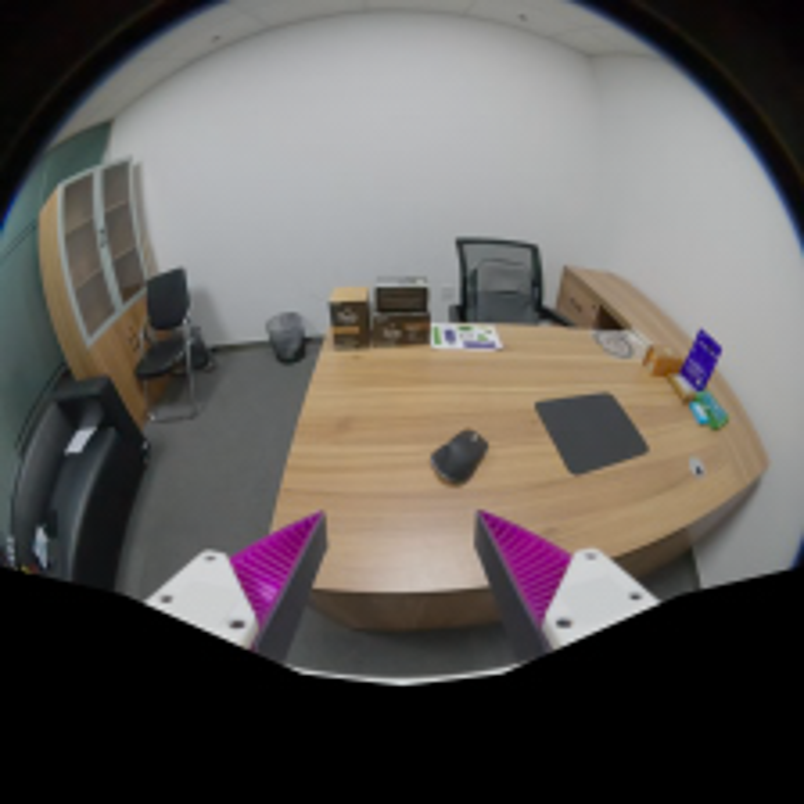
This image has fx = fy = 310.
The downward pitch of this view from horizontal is 43°.
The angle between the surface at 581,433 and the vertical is 90°.
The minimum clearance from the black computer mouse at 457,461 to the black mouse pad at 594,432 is 15.4 centimetres.
